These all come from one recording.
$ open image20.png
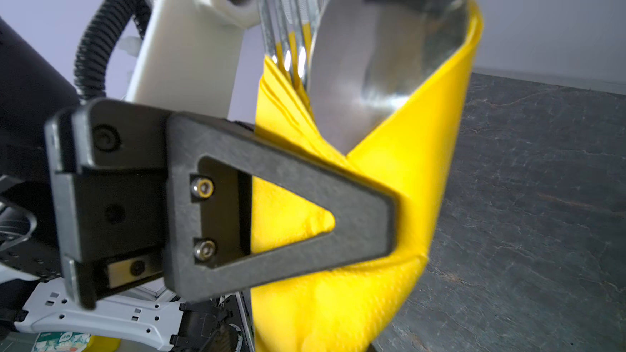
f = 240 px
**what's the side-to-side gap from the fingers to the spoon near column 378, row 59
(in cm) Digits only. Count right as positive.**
+2.4

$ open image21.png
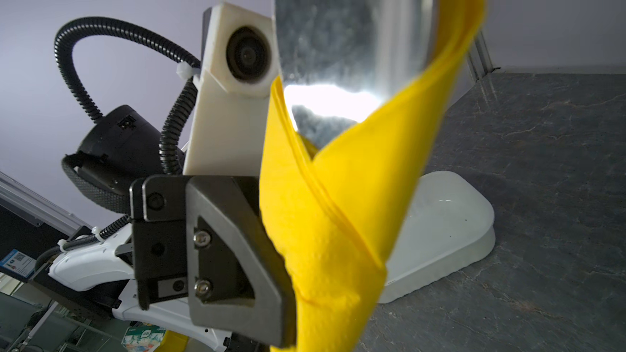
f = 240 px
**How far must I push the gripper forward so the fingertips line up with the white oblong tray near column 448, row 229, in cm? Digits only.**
29.9

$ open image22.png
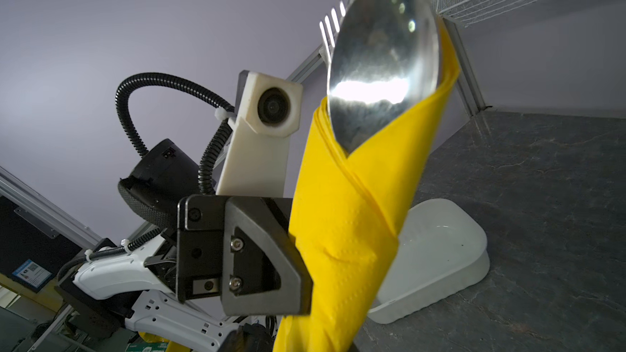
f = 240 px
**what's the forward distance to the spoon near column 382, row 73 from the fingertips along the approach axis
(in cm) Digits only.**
1.3

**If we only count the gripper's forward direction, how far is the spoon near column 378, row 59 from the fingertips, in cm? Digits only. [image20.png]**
0.7

